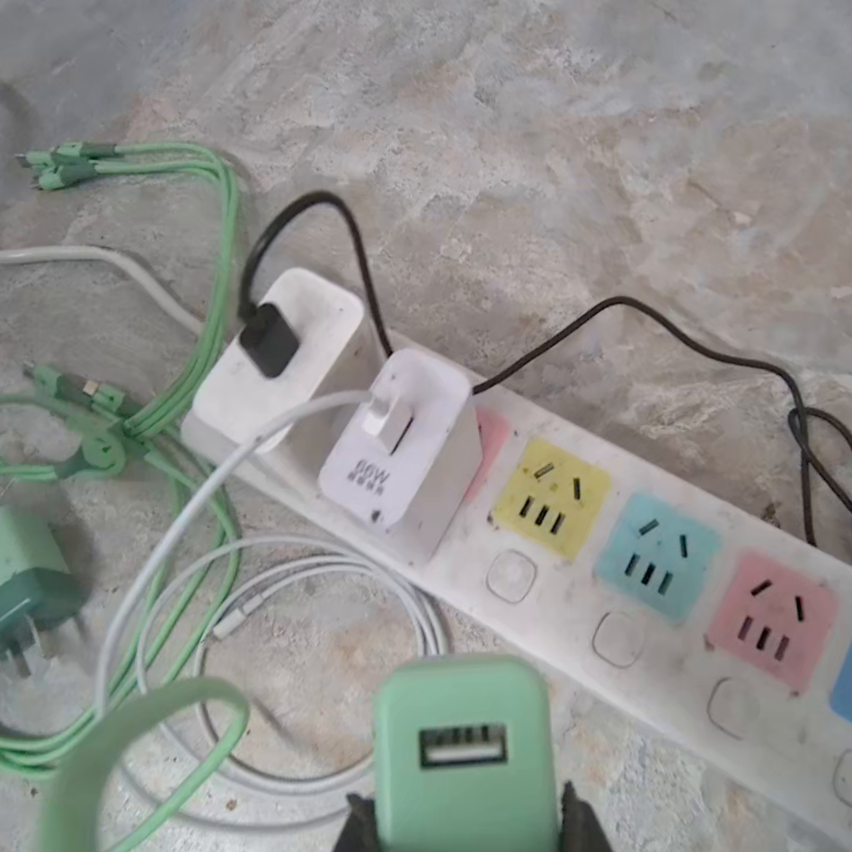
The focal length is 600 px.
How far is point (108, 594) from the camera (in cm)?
26.2
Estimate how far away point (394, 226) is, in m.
0.294
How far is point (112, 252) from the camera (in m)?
0.295
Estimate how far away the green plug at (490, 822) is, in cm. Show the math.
Real size ~ 2.5 cm
Edges: (377, 825), (559, 821)
Size in pixels = sqrt((559 - 377)**2 + (825 - 821)**2) = 182 px
Depth = focal length * real size / size in pixels = 600 * 2.5 / 182 = 8.2 cm
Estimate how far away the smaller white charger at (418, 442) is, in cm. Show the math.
Real size ~ 5.2 cm
Edges: (367, 525), (463, 370)
Size in pixels = sqrt((463 - 367)**2 + (525 - 370)**2) = 182 px
Depth = focal length * real size / size in pixels = 600 * 5.2 / 182 = 17.1 cm
